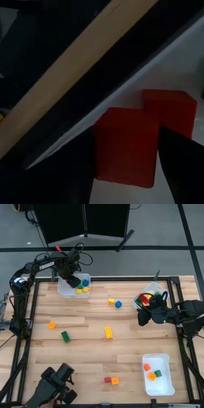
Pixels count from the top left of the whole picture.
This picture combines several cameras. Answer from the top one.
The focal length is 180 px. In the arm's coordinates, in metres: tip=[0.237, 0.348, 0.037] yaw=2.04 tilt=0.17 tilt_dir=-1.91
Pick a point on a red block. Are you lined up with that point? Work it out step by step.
Red block: pixel (125, 144)
Spot straight below the gripper: (130, 135)
Error right in the image: about -0.001 m
Error up in the image: about 0.004 m
Image right, in the arm's axes = (cos(yaw), sin(yaw)) = (cos(2.04), sin(2.04)) = (-0.452, 0.892)
Image up, in the arm's axes = (-sin(yaw), cos(yaw)) = (-0.892, -0.452)
Move = error right * image right + error up * image up = -0.001 * (-0.452, 0.892) + 0.004 * (-0.892, -0.452) = (-0.003, -0.003) m
New position = tip + move = (0.237, 0.348) + (-0.003, -0.003) = (0.234, 0.345) m
Distance to move = sqrt((-0.003)^2 + (-0.003)^2) = 0.004 m
Lined up (within 0.02 m)? 0.004 < 0.02, so yes
